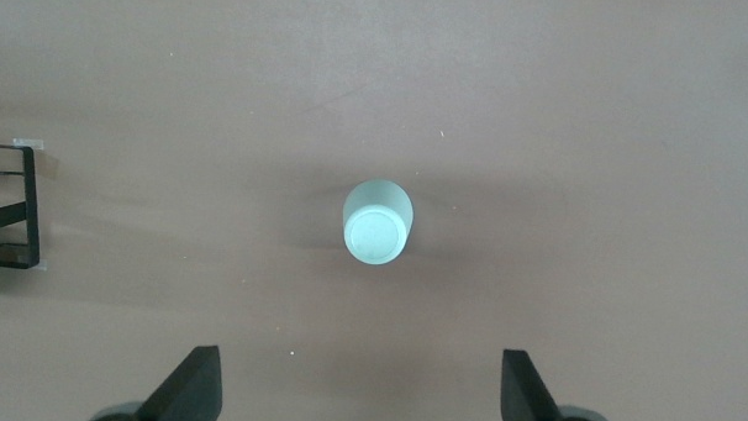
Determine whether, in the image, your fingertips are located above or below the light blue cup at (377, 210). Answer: below
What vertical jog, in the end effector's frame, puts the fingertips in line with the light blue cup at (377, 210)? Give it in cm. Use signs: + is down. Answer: -0.9
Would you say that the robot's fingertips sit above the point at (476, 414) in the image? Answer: yes
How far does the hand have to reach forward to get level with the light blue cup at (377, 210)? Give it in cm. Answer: 26.3
